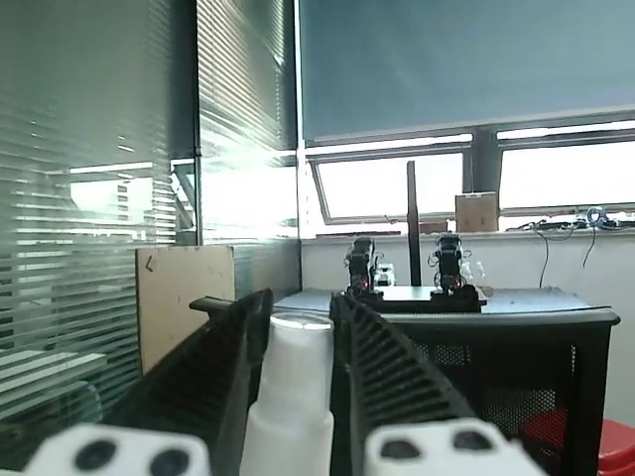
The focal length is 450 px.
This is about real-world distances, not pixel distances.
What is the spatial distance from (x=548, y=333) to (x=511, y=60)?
1882 mm

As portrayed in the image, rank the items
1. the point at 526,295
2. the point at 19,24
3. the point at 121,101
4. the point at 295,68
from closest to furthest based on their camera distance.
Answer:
the point at 19,24
the point at 121,101
the point at 526,295
the point at 295,68

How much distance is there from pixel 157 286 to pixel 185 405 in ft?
3.65

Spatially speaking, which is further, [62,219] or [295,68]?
[295,68]

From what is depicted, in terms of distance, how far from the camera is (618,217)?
2.01m

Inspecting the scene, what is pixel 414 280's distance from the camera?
5.078 ft

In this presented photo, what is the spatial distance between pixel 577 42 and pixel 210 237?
1732 millimetres

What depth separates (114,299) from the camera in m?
1.05

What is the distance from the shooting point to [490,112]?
6.639ft

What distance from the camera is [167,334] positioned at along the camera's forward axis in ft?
3.76

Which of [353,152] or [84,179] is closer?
[84,179]

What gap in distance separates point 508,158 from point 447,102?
16.12 inches

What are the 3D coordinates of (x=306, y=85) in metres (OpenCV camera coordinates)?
(-0.104, -0.769, 2.251)

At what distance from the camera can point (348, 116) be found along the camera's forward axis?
2.20 meters

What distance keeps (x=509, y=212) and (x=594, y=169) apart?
1.361ft

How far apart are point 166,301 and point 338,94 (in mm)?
1451

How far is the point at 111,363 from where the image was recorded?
104.0 cm

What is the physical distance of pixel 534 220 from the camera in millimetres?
2139

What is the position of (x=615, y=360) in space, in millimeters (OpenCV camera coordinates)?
(1236, 522, 1917)

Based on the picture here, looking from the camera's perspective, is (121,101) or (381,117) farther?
(381,117)

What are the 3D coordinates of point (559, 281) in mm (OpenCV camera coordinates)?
(1026, 188, 1983)

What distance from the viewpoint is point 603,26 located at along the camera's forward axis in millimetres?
1877

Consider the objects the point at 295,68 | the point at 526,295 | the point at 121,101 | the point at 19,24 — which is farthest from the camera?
the point at 295,68
